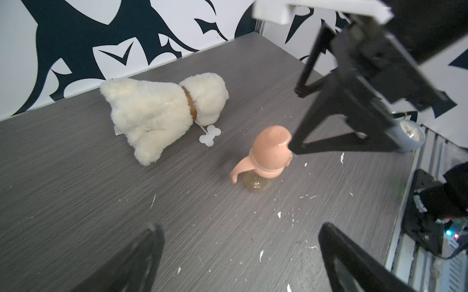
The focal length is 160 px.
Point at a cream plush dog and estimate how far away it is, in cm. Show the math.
Pixel: (161, 111)
Edges: (118, 128), (205, 72)
Apparent size = sqrt((205 - 118)^2 + (128 - 72)^2) = 103 px
Real size ≈ 19.9 cm
Depth = focal length * real size / apparent size = 160 * 19.9 / 103 = 30.9 cm
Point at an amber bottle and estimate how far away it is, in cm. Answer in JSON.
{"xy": [256, 185], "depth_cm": 34.2}
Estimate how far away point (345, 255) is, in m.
0.07
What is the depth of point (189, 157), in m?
0.35
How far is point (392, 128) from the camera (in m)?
0.11
